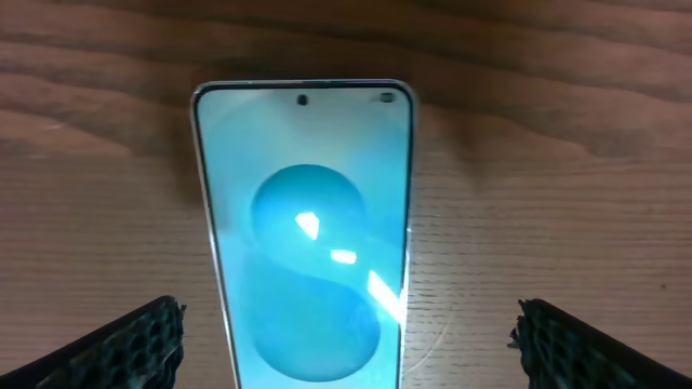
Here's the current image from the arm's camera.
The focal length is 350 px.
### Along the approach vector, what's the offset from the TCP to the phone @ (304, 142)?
37 mm

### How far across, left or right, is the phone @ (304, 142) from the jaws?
left: 13 mm

